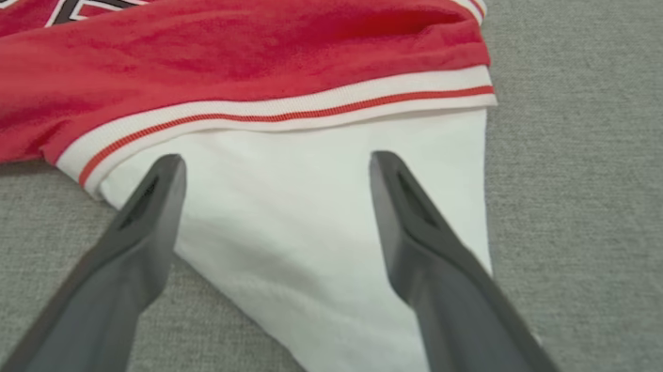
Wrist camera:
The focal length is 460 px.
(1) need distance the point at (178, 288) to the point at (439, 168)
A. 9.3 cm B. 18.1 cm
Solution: A
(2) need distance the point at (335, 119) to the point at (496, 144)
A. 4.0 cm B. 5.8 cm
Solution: B
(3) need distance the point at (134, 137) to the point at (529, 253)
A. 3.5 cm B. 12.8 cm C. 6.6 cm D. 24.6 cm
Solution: B
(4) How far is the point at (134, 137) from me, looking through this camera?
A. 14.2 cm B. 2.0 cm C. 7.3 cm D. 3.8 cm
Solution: A
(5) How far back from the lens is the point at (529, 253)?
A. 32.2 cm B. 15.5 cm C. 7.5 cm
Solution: B
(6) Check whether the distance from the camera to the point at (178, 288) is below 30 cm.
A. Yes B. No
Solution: A
